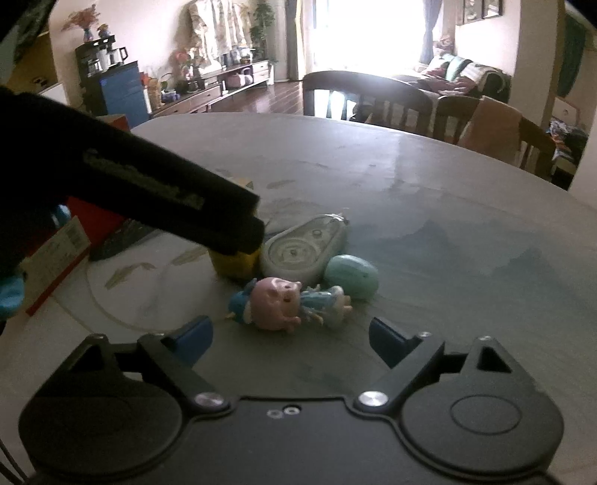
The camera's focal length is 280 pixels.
How far back from the lens is the spot at pixel [265, 309]?
roughly 157 millimetres
Is the spot at pixel [416, 412] further back in the scene than the spot at pixel [524, 234]?
nope
What's the camera depth reading for the spot at pixel [332, 374]?
roughly 153 millimetres
